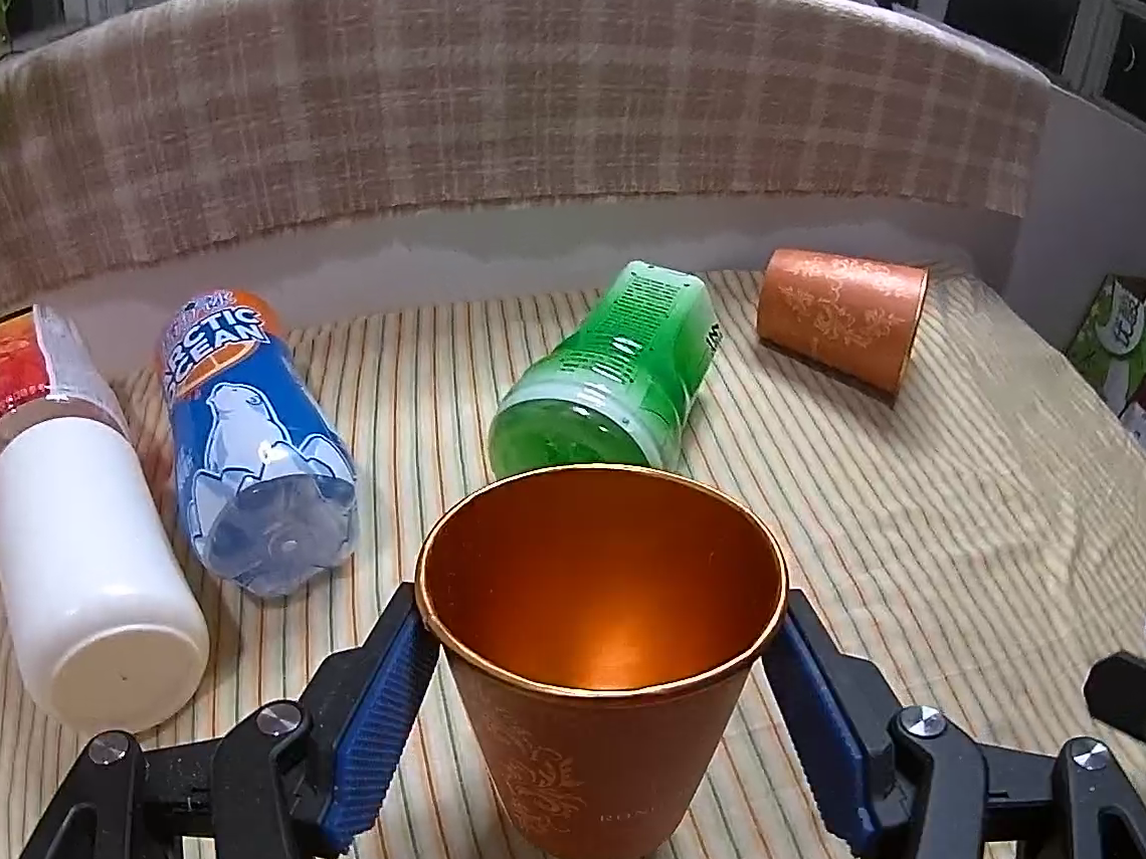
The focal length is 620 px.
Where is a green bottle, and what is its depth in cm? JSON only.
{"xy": [609, 384], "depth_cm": 20.6}
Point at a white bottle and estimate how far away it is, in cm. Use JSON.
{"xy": [76, 550], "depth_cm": 13.9}
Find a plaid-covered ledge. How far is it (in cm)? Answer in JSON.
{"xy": [494, 97], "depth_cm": 26.8}
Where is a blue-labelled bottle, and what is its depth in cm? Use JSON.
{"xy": [252, 449], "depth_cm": 17.4}
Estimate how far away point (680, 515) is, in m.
0.138
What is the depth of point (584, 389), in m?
0.203
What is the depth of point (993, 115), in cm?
34.9
